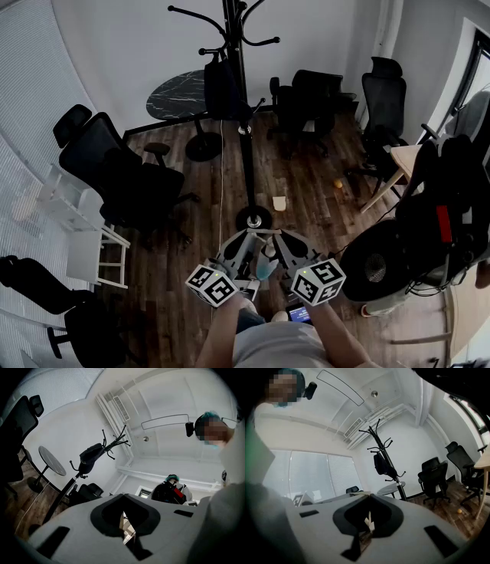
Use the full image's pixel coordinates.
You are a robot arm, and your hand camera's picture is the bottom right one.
Taking depth into account, point [383, 415] and the black cap at pixel [381, 464] are 2.0 m apart.
Taking depth into account, point [342, 447] and point [400, 434] are 2.4 m apart.
Taking depth into account, point [356, 425] and point [388, 429] are 1.2 m apart.
Taking depth into account, point [323, 470] and point [331, 425] are 1.9 m apart.
Point [388, 429] sits 2.0 m from the camera.
The distance from the camera to point [323, 470] is 1.5 m.
